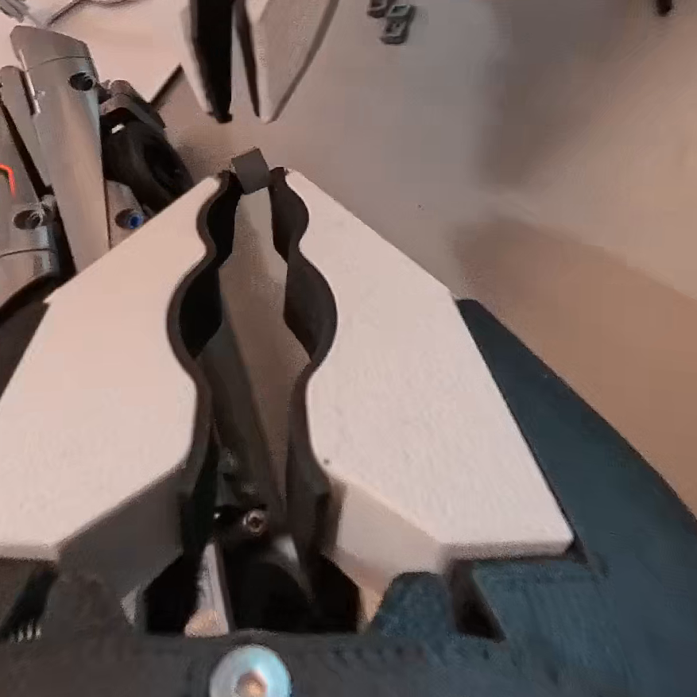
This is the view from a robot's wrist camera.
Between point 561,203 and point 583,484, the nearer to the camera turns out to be point 583,484.
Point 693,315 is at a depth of 7.2in.
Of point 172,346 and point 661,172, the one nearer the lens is point 172,346.
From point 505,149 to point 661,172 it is 1.7in.
